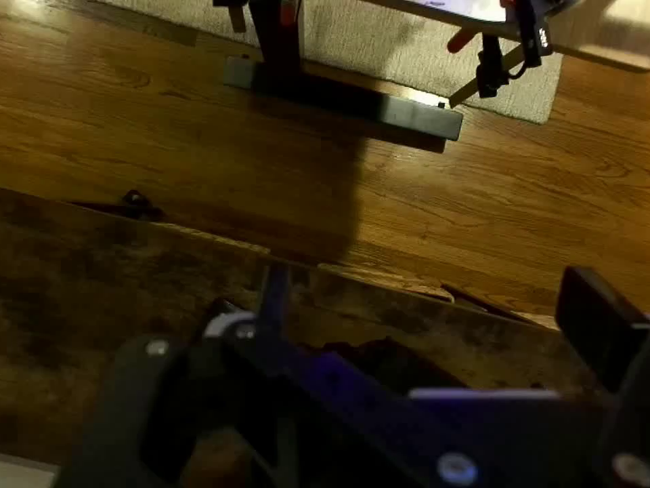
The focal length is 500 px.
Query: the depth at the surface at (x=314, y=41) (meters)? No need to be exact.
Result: 1.4 meters
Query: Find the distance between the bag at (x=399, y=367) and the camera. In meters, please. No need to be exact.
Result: 0.6 meters
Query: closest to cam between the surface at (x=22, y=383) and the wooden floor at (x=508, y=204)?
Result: The surface at (x=22, y=383)
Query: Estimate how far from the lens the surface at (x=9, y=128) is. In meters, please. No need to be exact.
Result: 1.4 meters
